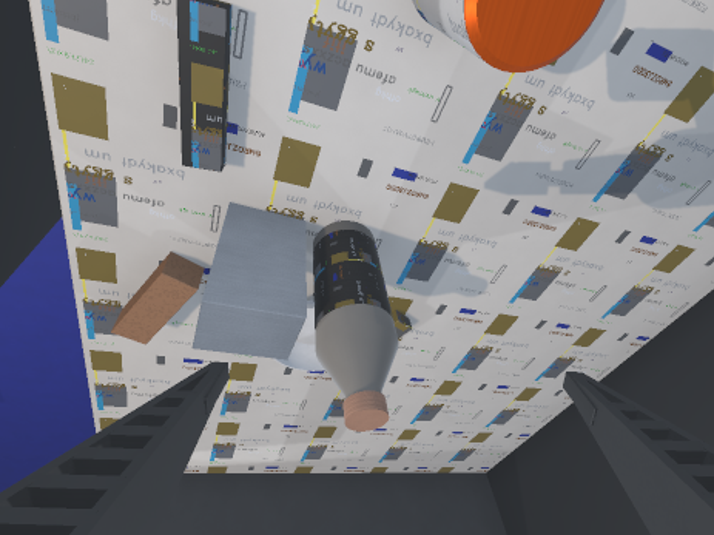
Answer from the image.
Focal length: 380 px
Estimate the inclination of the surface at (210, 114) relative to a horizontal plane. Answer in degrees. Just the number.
0
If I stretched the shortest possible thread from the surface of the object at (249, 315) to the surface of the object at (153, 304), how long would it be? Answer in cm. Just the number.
3.5
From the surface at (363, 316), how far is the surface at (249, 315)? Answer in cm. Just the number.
8.1
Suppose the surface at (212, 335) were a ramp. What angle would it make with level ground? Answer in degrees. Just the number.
0
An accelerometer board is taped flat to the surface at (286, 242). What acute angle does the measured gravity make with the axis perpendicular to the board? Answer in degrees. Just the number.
90
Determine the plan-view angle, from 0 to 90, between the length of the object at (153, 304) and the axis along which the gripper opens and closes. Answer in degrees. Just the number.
46
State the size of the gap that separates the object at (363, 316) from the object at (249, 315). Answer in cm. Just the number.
1.4
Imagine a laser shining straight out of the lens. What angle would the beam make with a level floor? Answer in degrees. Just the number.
47
